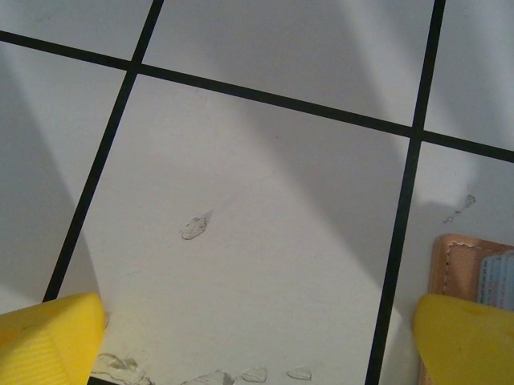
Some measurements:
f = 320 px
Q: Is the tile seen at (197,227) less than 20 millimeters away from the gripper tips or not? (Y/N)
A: N
